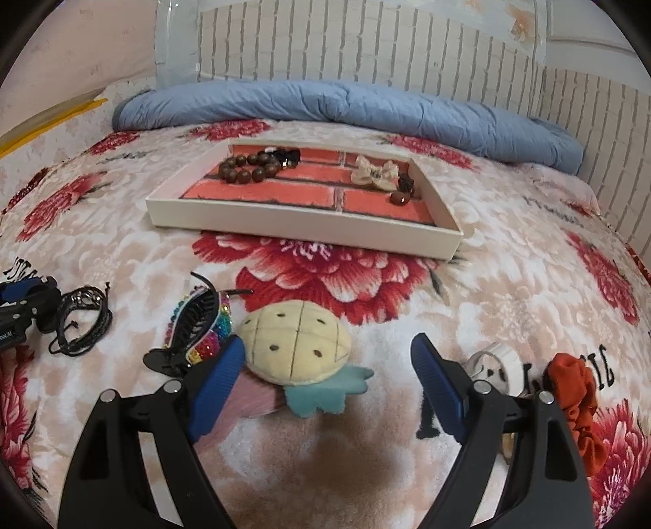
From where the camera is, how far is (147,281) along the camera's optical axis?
0.581 ft

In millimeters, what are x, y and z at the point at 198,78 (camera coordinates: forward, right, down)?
(903, -666, -982)

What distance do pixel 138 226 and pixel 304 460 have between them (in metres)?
0.287

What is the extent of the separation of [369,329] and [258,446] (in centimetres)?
10.6

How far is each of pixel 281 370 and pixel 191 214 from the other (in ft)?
0.609

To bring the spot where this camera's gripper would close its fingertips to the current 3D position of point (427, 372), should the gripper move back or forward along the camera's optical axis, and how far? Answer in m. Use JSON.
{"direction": "back", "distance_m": 0.037}

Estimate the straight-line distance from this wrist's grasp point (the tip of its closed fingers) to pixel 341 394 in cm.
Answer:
3.3

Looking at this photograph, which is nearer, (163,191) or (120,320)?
(120,320)

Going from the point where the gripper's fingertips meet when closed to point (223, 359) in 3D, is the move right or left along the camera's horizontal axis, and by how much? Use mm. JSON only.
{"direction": "left", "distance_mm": 42}

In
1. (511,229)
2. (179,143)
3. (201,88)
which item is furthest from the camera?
(201,88)

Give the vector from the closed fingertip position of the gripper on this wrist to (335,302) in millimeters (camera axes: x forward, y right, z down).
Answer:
(56, 6, -10)

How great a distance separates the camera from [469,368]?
138 mm

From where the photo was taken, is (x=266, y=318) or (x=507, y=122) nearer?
(x=266, y=318)

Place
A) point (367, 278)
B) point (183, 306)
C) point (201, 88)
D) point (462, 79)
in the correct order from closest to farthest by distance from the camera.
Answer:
1. point (183, 306)
2. point (367, 278)
3. point (201, 88)
4. point (462, 79)

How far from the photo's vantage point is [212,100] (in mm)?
657

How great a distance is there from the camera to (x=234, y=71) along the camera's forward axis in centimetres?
90.1

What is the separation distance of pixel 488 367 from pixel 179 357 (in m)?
0.205

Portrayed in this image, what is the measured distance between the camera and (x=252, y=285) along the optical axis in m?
0.188

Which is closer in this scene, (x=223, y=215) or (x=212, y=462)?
(x=212, y=462)

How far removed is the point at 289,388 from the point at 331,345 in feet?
0.099

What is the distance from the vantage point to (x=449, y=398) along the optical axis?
0.228 feet

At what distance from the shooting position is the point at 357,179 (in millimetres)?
324

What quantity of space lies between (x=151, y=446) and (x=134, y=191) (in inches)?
14.21

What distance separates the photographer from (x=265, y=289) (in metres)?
0.186

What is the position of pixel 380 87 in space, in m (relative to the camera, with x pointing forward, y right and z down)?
(0.730, 0.197, -0.654)

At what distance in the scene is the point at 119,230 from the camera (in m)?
0.223

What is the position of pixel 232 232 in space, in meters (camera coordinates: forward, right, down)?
(0.238, -0.094, -0.034)
